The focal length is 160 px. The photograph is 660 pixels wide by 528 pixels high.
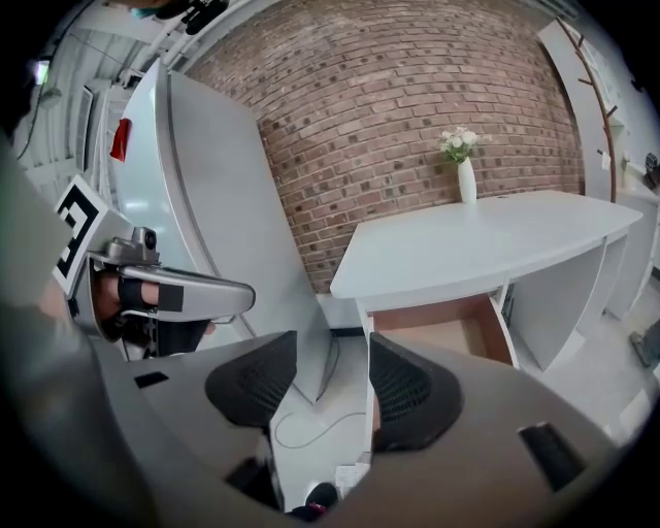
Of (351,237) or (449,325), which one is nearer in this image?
(449,325)

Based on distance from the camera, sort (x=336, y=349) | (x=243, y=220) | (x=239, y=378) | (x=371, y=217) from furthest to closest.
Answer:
(x=336, y=349)
(x=371, y=217)
(x=243, y=220)
(x=239, y=378)

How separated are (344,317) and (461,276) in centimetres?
91.1

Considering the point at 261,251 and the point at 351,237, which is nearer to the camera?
the point at 261,251

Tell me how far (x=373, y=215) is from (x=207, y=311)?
2.578ft

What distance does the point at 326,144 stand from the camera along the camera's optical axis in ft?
2.200

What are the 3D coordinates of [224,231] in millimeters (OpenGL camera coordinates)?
(-305, 92, -411)

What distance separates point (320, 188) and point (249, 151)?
1.251ft

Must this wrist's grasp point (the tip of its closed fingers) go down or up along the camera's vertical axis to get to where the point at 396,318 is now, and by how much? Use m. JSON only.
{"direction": "down", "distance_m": 0.087}

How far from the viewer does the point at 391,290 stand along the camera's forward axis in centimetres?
22.2

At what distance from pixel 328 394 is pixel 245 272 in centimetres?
78.0

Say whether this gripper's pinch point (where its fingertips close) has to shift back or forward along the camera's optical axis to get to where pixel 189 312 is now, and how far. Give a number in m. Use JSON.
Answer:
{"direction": "back", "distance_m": 0.020}

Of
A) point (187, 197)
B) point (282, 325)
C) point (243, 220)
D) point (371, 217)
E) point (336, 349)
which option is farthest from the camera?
point (336, 349)

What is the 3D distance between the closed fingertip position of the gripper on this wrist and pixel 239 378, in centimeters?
6.3

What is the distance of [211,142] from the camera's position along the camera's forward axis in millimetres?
373

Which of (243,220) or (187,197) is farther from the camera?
(243,220)

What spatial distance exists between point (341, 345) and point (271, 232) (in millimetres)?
861

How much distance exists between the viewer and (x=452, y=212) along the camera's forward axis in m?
0.490

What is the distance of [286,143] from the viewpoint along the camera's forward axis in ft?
2.315

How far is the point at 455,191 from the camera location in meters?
0.613

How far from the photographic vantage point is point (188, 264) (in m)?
0.308

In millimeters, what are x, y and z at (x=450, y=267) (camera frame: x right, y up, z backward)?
(190, -8, -210)

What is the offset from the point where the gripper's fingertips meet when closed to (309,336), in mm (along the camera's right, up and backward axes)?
(-89, -339, -682)

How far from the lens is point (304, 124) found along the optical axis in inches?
25.42

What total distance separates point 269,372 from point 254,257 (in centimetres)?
51.3

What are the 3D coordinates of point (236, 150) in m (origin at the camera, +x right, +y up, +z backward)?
(-0.359, 0.443, -0.491)

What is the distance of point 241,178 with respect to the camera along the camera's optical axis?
1.679 ft
